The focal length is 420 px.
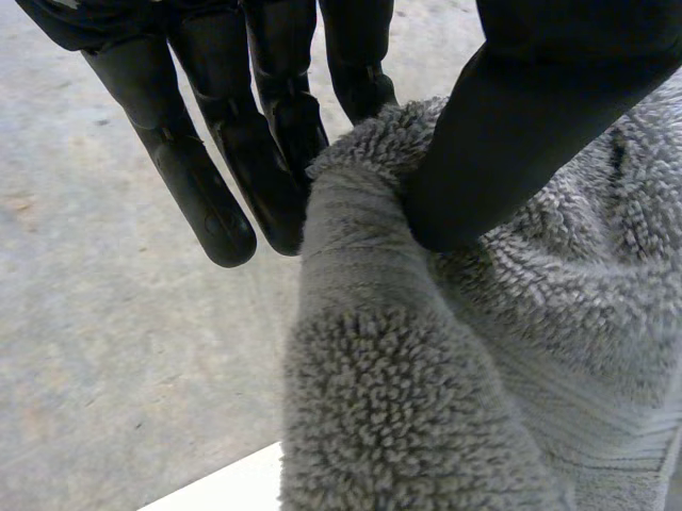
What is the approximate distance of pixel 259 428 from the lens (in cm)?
59.3

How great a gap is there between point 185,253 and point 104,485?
0.997 feet

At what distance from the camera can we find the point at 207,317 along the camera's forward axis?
0.565 meters

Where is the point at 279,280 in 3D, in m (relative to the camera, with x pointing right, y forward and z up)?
(-0.090, 0.607, -0.031)

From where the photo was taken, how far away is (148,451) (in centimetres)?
53.3

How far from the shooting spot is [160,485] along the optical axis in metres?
0.538

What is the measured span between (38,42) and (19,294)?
0.972 feet

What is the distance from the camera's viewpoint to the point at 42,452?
1.600 ft

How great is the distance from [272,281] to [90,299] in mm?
229

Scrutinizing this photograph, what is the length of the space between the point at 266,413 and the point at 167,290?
0.224 meters

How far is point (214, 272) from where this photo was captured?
0.569 meters

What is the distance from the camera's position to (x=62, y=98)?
1.625 ft

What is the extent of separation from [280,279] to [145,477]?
0.309 meters

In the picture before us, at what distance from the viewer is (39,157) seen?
48.6 centimetres

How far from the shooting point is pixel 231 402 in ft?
1.894

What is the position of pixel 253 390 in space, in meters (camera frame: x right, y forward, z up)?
(-0.126, 0.589, -0.185)

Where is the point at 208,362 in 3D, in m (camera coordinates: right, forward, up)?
(-0.181, 0.565, -0.140)

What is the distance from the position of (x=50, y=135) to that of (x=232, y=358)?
0.355 metres
